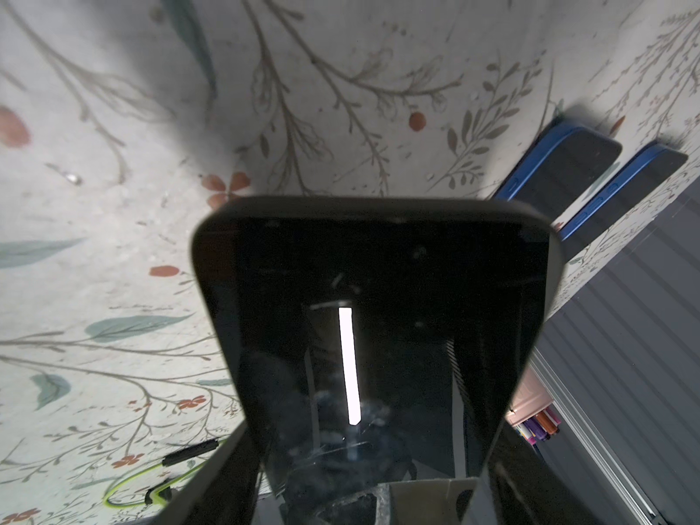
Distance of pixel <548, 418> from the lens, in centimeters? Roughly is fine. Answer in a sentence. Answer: The distance between the lens and pixel <548, 418> is 41 cm.
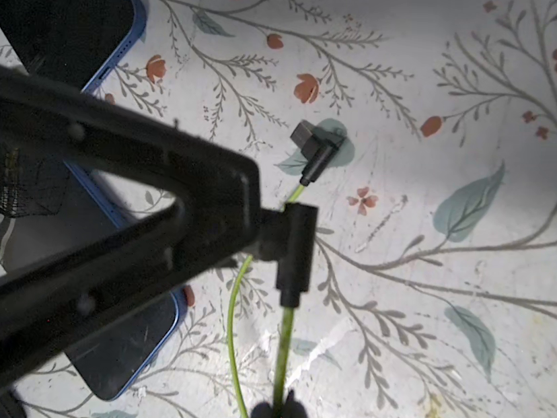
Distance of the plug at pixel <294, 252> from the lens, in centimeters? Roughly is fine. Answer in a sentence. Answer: The distance between the lens and the plug at pixel <294, 252> is 8 cm.
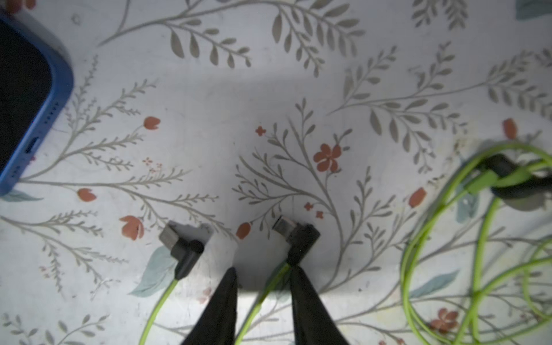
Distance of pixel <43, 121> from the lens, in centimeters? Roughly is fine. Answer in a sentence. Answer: The distance between the lens and pixel <43, 121> is 8 cm.
